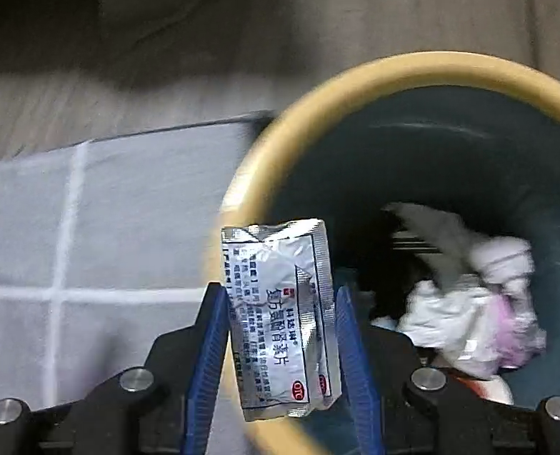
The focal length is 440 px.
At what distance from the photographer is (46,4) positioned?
0.72m

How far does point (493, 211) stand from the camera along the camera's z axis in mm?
336

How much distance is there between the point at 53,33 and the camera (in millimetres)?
679

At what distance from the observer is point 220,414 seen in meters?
0.22

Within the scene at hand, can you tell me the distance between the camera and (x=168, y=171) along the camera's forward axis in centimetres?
27.2

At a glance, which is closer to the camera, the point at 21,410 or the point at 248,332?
the point at 21,410

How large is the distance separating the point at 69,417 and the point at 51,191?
0.832 feet

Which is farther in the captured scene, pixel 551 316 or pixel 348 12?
pixel 348 12

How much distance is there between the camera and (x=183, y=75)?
594mm

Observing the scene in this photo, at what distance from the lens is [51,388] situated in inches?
9.47

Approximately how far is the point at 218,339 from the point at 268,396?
31mm

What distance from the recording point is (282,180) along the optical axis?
231mm

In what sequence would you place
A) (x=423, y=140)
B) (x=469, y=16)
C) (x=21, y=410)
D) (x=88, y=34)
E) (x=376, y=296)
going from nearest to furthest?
(x=21, y=410)
(x=423, y=140)
(x=376, y=296)
(x=469, y=16)
(x=88, y=34)

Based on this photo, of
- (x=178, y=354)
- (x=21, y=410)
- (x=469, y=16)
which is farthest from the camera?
(x=469, y=16)

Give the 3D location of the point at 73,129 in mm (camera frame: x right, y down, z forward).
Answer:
(-309, -142, 594)

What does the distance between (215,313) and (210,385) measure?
21mm

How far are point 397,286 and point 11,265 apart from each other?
1.014 ft

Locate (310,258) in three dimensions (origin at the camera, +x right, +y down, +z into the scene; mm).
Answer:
(8, 9, 123)

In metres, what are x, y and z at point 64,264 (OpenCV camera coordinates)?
(-0.142, 0.027, 0.266)

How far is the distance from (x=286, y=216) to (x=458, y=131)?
129 mm

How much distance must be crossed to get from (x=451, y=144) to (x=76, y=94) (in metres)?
0.57

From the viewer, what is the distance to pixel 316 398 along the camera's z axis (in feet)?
0.39

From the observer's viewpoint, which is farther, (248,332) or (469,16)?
(469,16)
